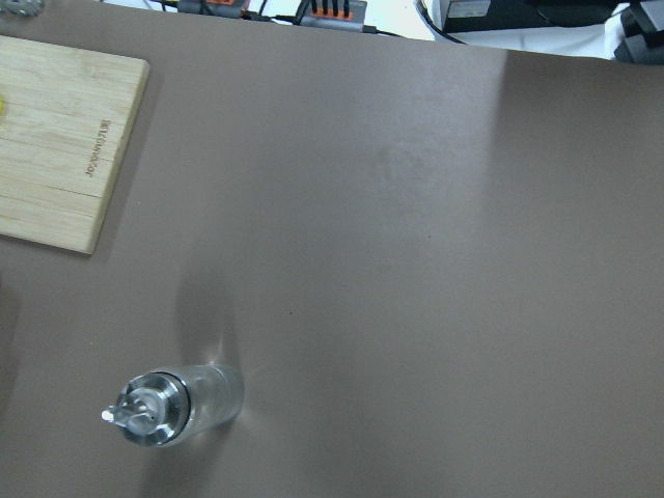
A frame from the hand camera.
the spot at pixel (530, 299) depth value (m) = 0.51
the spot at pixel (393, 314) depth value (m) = 0.51
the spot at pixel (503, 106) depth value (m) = 0.55
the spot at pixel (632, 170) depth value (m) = 0.52
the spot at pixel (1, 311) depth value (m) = 0.54
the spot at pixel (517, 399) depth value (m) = 0.49
